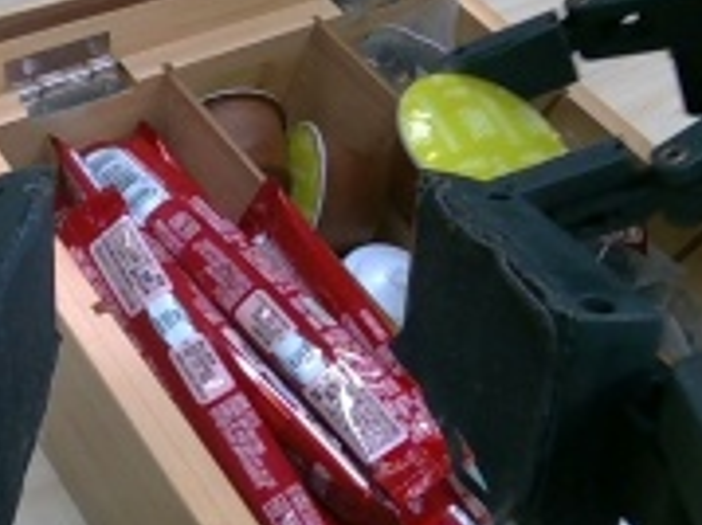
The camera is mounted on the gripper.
the spot at (586, 460) distance from lens ... 0.09 m
camera proximity the spot at (543, 244) vs the spot at (672, 21) ... The spot at (543, 244)
the spot at (433, 213) depth ... 0.10 m
the spot at (354, 217) minus the spot at (476, 174) depth ... 0.07 m
